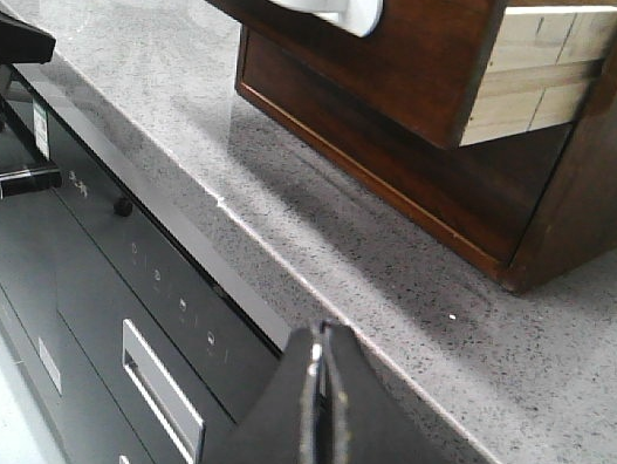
Input: How far is pixel (555, 157) from where the picture was taken? Tell me briefly.
Output: The distance from the camera to pixel (555, 157) is 316 mm.
Input: Which is farther out, pixel (615, 369) or pixel (237, 169)? Tell me briefly.
Output: Of pixel (615, 369) and pixel (237, 169), the one sitting further away is pixel (237, 169).
Input: Which one is more distant from the lens: pixel (272, 264) or pixel (343, 171)? Tell me briefly.
Output: Of pixel (272, 264) and pixel (343, 171), the one farther from the camera is pixel (343, 171).
